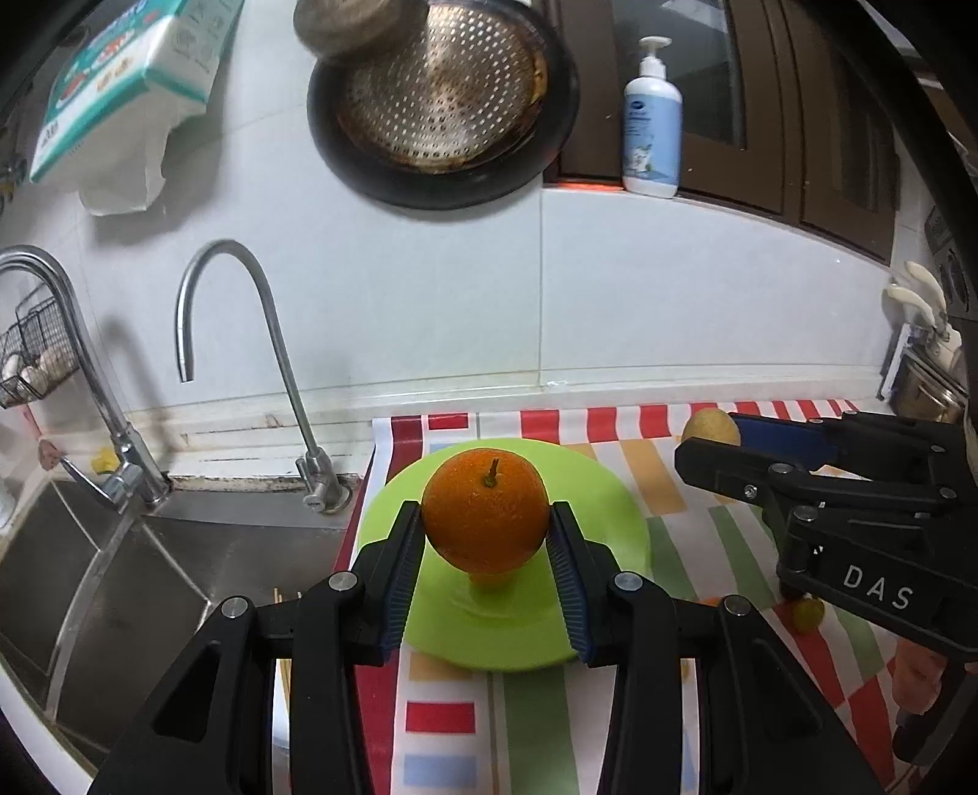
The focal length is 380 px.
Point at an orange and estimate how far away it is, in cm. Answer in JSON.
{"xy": [483, 503], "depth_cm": 9.8}
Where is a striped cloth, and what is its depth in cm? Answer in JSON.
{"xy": [443, 727], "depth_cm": 16.3}
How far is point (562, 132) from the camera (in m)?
0.24
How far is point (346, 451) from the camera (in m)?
0.39
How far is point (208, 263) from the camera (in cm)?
28.9
